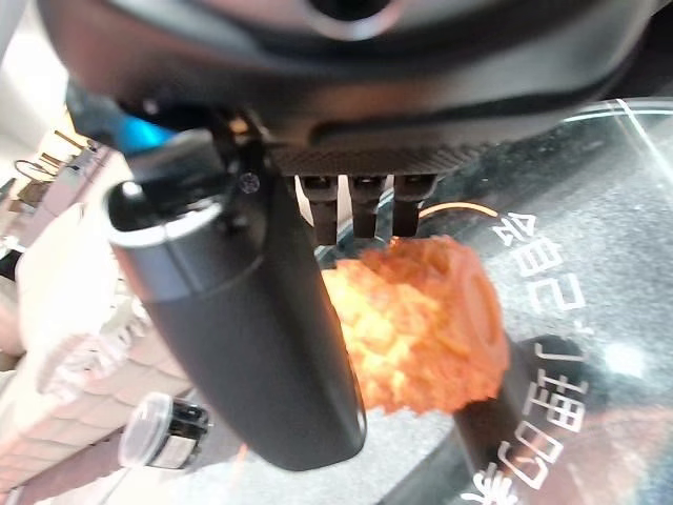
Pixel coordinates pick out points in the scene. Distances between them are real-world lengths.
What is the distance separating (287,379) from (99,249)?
0.812 metres

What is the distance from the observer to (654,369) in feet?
0.404

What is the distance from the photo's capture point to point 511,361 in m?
0.160

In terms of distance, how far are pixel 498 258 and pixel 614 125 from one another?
0.321ft

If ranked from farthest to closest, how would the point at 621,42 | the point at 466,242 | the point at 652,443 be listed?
the point at 466,242 → the point at 652,443 → the point at 621,42

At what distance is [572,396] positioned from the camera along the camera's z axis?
0.138 meters

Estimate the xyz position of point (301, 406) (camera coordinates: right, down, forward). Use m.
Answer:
(-0.006, 0.028, 0.062)

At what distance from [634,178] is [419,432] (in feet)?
0.578

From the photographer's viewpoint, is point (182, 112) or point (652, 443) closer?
point (182, 112)

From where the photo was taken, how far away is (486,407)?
15.7 cm

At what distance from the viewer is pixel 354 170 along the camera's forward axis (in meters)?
0.072

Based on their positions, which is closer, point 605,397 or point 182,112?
point 182,112

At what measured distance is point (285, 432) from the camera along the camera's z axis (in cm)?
6.4

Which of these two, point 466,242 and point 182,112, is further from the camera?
point 466,242

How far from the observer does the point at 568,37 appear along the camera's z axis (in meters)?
0.040

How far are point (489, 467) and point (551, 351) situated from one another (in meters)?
0.062

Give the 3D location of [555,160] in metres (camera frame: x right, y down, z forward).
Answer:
(0.139, -0.063, 0.195)

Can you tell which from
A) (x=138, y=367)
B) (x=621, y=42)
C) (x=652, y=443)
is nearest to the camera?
(x=621, y=42)

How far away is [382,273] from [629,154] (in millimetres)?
151

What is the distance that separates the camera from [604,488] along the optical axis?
119mm

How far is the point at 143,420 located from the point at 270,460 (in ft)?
0.990

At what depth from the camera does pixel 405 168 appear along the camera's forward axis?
0.231 feet

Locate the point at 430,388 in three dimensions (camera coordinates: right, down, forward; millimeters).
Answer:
(39, 50, 126)
